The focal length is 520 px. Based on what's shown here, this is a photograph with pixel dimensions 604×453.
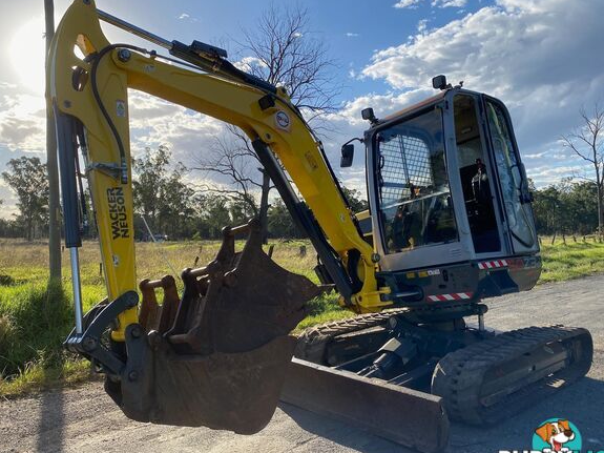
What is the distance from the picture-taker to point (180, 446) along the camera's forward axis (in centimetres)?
404

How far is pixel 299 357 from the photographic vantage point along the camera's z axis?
5591 millimetres

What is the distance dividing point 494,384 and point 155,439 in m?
2.88

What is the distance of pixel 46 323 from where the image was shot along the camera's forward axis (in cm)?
745

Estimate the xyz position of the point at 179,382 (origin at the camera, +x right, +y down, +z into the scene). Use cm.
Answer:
(-74, 93, 314)

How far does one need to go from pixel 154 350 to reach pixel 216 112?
79.7 inches

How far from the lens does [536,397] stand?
191 inches

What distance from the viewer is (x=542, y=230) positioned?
2627 inches

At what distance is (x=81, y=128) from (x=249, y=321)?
1706mm

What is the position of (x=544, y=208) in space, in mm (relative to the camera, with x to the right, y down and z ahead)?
(30078, -2218, 64965)

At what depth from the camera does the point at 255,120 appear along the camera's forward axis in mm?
4444

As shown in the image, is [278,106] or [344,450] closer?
[344,450]

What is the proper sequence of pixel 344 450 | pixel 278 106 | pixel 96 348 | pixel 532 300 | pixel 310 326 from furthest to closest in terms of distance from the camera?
1. pixel 532 300
2. pixel 310 326
3. pixel 278 106
4. pixel 344 450
5. pixel 96 348

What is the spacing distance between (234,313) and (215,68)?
2.09 meters

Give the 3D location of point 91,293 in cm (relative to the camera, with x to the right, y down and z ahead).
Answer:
(-382, 122, 951)

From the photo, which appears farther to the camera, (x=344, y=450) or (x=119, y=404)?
(x=344, y=450)

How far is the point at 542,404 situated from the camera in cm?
485

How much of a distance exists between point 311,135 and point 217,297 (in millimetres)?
2150

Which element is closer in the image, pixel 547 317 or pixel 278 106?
pixel 278 106

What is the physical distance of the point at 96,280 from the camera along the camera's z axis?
1413 cm

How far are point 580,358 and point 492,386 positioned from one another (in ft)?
5.57

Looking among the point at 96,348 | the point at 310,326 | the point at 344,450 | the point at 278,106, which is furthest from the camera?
the point at 310,326

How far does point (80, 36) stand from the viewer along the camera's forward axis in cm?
362
